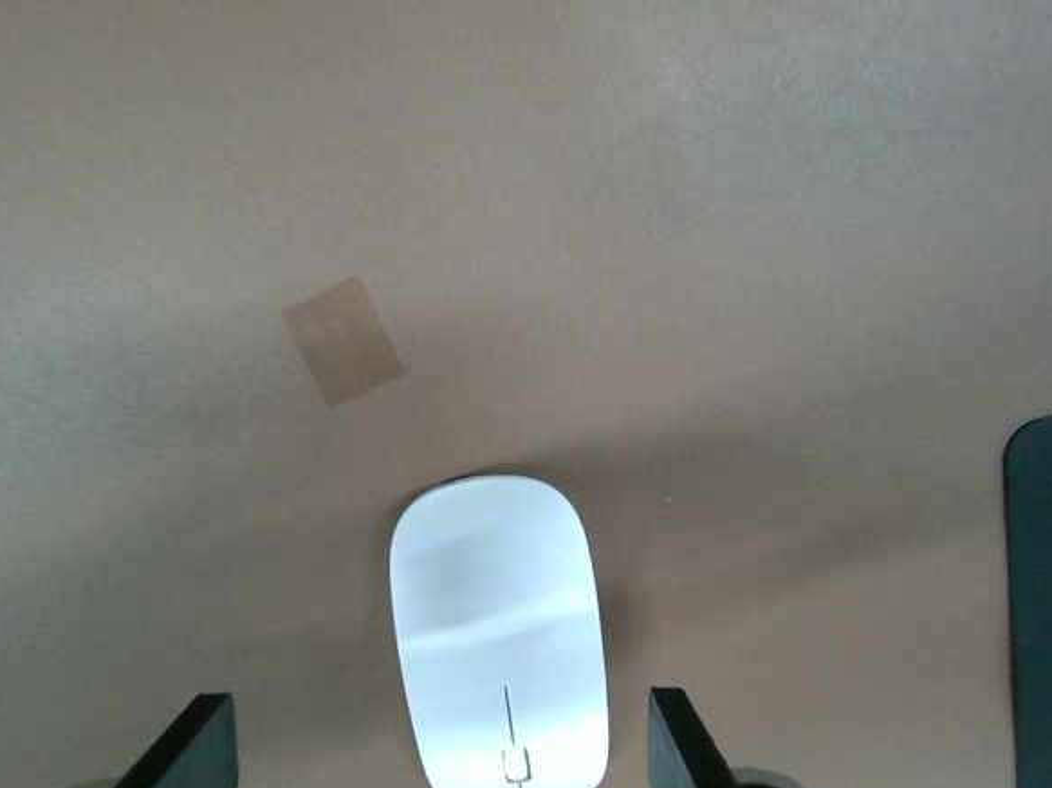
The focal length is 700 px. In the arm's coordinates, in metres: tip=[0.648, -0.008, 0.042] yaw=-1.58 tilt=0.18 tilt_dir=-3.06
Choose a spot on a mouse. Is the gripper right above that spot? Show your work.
Mouse: at (489, 568)
Where the gripper would land: (451, 616)
Gap right in the picture ~ 0.012 m
Gap up in the picture ~ 0.014 m
Picture right, in the arm's axes = (cos(yaw), sin(yaw)) = (cos(-1.58), sin(-1.58)) = (-0.009, -1.000)
Picture up, in the arm's axes = (-sin(yaw), cos(yaw)) = (1.000, -0.009)
Move = gap right * picture right + gap up * picture up = 0.012 * (-0.009, -1.000) + 0.014 * (1.000, -0.009) = (0.014, -0.012) m
Goal = tip + move = (0.648, -0.008) + (0.014, -0.012) = (0.662, -0.020) m
Length of the move = sqrt(0.014**2 + (-0.012)**2) = 0.018 m
Lined up (within 0.02 m)? 0.018 < 0.02, so yes
